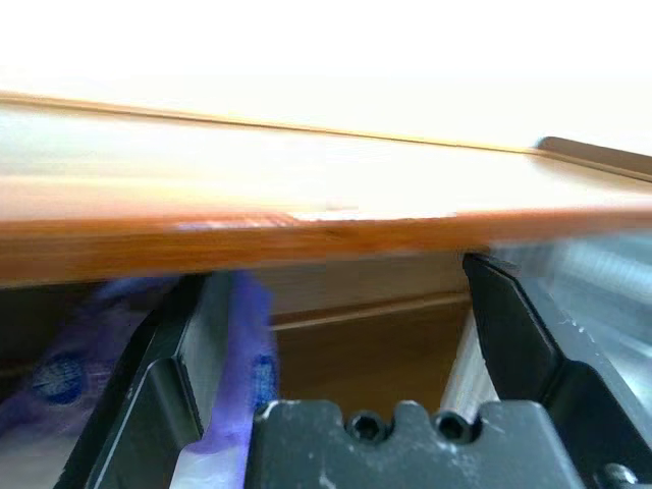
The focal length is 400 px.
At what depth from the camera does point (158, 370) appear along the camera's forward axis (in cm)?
6.8

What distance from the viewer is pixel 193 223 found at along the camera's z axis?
73 millimetres

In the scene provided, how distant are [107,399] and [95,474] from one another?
0.01 m

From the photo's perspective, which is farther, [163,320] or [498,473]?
[163,320]

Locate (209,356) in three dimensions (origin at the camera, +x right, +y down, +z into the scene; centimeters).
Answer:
(-2.5, 2.4, 8.6)

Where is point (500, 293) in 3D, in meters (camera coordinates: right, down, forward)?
(0.038, 0.011, 0.088)

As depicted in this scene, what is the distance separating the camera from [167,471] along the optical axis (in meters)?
0.07

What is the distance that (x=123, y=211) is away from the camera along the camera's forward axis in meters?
0.07

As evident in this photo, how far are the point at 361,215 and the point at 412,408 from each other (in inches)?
1.57

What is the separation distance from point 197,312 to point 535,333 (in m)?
0.07

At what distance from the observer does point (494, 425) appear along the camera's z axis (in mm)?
59

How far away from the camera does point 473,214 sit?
0.10 metres

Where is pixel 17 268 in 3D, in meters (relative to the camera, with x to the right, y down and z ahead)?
(-0.053, 0.004, 0.069)

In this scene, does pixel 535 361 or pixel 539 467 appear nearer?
pixel 539 467

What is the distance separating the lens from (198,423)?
77mm

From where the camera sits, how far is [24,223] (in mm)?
69

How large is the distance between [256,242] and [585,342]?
64 millimetres

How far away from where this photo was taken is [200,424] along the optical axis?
0.08m

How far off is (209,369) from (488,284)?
0.07 meters

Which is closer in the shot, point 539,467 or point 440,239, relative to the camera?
point 539,467
